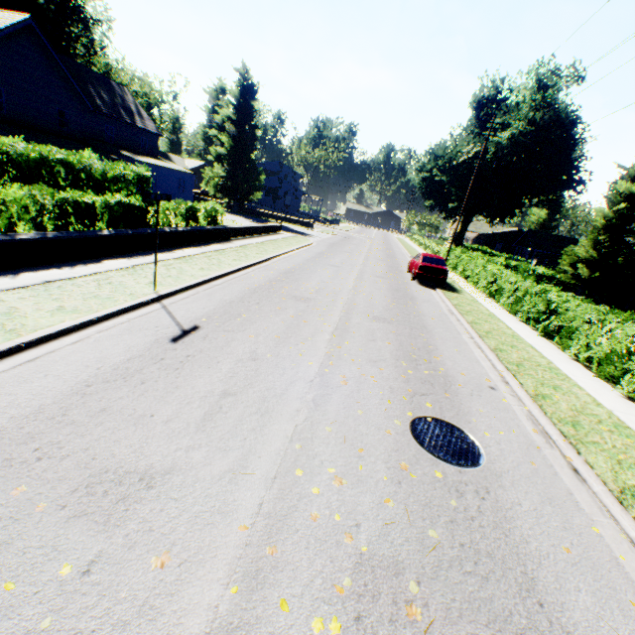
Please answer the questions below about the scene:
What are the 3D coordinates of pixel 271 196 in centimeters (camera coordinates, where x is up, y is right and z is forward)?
(2323, -889, 6119)

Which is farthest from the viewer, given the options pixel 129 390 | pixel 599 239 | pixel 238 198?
pixel 238 198

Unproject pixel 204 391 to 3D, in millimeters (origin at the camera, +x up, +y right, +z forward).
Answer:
(-1136, -1730, 4879)

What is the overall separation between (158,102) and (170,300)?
50.9 meters

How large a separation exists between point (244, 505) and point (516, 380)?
706cm

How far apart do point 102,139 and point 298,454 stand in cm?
3951

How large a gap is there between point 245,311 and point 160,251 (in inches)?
241

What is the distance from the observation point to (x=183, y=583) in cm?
252

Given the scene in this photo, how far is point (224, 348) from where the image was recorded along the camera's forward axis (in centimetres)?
628

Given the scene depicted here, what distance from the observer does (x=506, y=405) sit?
657 cm

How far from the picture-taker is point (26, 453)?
10.8ft

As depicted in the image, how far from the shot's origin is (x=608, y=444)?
571 cm

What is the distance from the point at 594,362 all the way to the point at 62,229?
52.8ft

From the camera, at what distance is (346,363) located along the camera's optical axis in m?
6.79

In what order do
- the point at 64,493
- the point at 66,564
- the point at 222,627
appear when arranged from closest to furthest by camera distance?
1. the point at 222,627
2. the point at 66,564
3. the point at 64,493

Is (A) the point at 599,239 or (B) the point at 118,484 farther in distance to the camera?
(A) the point at 599,239

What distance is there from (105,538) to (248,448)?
63.0 inches

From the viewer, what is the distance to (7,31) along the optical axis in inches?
861

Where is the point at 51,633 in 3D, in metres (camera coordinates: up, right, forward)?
(-2.10, -1.77, 2.11)

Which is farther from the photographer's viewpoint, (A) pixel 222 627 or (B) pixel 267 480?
(B) pixel 267 480

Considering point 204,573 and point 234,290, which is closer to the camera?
point 204,573

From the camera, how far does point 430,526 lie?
3.48 m

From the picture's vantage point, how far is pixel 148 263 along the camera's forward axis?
34.2ft
